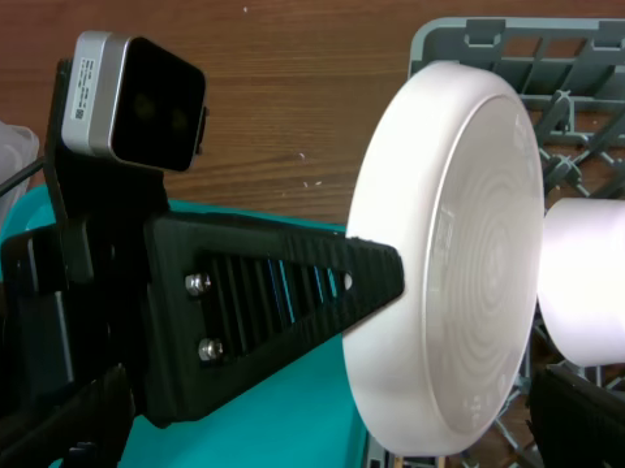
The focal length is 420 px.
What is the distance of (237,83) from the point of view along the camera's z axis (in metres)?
0.47

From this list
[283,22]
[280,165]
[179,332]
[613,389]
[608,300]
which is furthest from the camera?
[283,22]

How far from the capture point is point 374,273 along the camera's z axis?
0.12 m

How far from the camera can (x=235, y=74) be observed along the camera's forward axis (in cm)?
47.9

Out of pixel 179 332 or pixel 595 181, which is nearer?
pixel 179 332

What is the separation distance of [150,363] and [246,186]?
1.036 feet

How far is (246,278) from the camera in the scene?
0.14m

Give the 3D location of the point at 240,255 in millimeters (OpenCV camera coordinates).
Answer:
(-22, 7, 131)

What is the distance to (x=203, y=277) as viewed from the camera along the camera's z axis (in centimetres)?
13.1

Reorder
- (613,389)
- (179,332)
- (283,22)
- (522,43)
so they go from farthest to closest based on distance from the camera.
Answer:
(283,22) > (522,43) > (613,389) > (179,332)

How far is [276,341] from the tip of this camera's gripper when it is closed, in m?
0.04

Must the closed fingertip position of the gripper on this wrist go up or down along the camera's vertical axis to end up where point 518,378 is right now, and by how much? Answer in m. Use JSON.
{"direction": "down", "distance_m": 0.081}

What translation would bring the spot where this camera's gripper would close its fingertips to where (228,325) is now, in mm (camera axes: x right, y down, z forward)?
(-30, -6, 39)

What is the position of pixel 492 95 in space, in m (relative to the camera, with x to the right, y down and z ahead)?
(0.066, -0.051, 0.151)

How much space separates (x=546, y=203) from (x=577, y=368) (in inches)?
5.54

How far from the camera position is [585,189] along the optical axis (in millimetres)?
355

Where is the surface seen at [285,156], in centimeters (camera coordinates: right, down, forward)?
(-2.7, -8.0, 43.8)

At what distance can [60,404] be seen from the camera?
74 millimetres

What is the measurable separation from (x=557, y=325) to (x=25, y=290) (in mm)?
270

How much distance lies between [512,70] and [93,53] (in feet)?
1.12

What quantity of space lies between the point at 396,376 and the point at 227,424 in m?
0.28

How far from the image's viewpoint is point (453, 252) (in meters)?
0.15

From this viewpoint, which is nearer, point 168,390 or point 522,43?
point 168,390

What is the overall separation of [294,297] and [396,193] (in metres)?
0.04

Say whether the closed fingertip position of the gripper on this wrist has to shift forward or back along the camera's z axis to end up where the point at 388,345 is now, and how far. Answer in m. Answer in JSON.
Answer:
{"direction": "forward", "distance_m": 0.038}

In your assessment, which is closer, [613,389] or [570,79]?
[613,389]

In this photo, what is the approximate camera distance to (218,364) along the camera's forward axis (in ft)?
0.43
